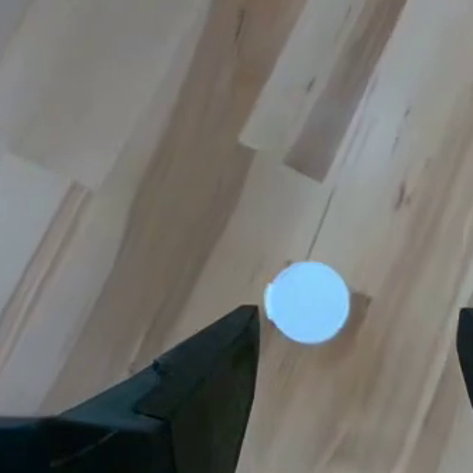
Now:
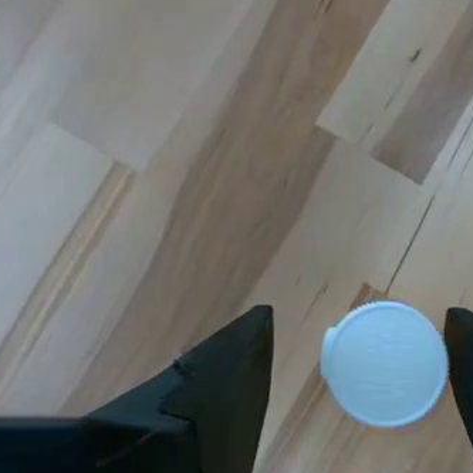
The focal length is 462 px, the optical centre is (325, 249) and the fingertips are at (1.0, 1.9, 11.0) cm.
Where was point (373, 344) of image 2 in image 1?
[304, 290]
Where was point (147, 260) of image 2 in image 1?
[110, 262]
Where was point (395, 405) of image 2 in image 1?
[318, 330]
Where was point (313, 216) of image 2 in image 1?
[243, 213]
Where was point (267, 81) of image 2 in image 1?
[196, 109]
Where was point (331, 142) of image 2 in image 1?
[252, 155]
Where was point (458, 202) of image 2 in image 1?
[351, 194]
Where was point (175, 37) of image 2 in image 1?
[115, 75]
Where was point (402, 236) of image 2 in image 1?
[312, 223]
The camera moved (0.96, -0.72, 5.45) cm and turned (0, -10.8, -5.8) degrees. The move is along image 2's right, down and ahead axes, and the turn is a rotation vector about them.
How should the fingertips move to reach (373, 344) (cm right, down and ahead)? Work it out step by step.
Match in image 1: (304, 290)
Lens distortion: small
Corrected for the turn = (304, 290) rotated by (0, 10.8, 5.8) degrees = (387, 292)
Shift in y = 292 - 344 = -52 px
Pixels from centre = 292 - 249 = 43 px
Depth = (focal length * move down - pixels from centre * move ahead) / shift = (462 * (-0.72) - 43 * 5.45) / (-52) = (-332.64 - 234.35) / (-52) = -566.99 / (-52) = 10.9 cm
Right of the camera = (x - centre x) * depth / focal length = (373 - 325) * 10.9 / 462 = 1.1 cm
Down from the camera = (y - centre y) * depth / focal length = (344 - 249) * 10.9 / 462 = 2.2 cm
From the fingertips = (right, down, depth) - fingertips = (1.1, 2.2, 10.9) - (1.0, 1.9, 11.0) = (0.1, 0.3, -0.1) cm
Between the fingers? yes
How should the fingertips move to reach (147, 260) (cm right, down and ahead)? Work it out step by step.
Match in image 1: (110, 262)
Lens distortion: small
Corrected for the turn = (110, 262) rotated by (0, 10.8, 5.8) degrees = (208, 245)
Shift in x = 208 - 147 = 61 px
Pixels from centre = 208 - 325 = -117 px
Depth = (focal length * move right - pixels from centre * move ahead) / shift = (462 * 0.96 - (-117) * 5.45) / 61 = (443.52 - (-637.65)) / 61 = 1081.17 / 61 = 17.7 cm
Right of the camera = (x - centre x) * depth / focal length = (147 - 325) * 17.7 / 462 = -6.8 cm
Down from the camera = (y - centre y) * depth / focal length = (260 - 249) * 17.7 / 462 = 0.4 cm
From the fingertips = (right, down, depth) - fingertips = (-6.8, 0.4, 17.7) - (1.0, 1.9, 11.0) = (-7.8, -1.5, 6.7) cm
Between the fingers? no
